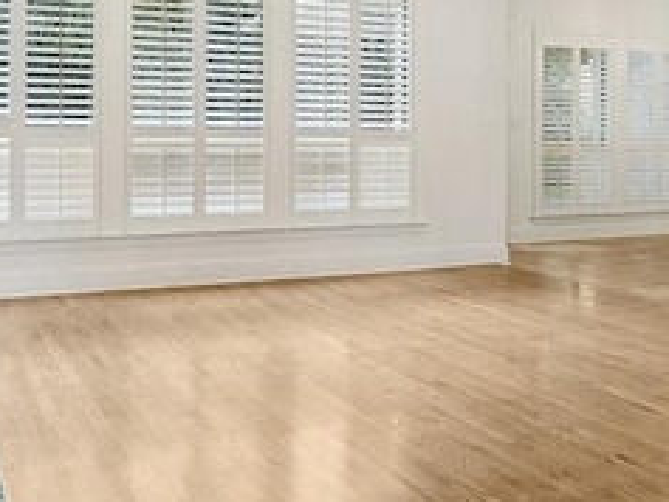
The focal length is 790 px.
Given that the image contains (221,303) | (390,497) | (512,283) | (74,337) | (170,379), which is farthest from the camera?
(512,283)

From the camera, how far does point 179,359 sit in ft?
13.0

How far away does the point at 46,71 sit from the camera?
5071 mm

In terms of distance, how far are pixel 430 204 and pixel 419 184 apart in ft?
0.74

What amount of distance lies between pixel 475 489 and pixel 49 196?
3.71m

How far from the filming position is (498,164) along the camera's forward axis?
23.1ft

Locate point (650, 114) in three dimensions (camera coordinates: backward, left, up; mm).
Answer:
(-9290, -3597, 1626)

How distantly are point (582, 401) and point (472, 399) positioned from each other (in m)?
0.45

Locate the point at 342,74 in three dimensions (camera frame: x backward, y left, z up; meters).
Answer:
(-6.19, -0.05, 1.43)

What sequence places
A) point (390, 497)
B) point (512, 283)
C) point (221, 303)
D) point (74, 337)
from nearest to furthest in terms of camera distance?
point (390, 497) < point (74, 337) < point (221, 303) < point (512, 283)

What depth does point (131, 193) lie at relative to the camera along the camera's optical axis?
5534 mm

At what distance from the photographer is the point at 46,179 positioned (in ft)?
17.1

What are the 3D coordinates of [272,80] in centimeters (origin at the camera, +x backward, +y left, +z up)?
(-589, 49, 132)

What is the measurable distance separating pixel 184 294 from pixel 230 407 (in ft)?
7.64

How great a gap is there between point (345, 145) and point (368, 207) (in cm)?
54

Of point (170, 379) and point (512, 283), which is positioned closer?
point (170, 379)

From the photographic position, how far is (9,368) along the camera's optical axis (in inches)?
146

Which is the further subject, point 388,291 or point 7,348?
point 388,291

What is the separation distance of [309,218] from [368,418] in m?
3.14

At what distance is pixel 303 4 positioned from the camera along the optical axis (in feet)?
19.6

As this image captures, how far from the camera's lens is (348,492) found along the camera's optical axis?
258 centimetres

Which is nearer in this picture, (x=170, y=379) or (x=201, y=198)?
(x=170, y=379)

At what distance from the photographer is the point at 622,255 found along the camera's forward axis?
25.6 ft
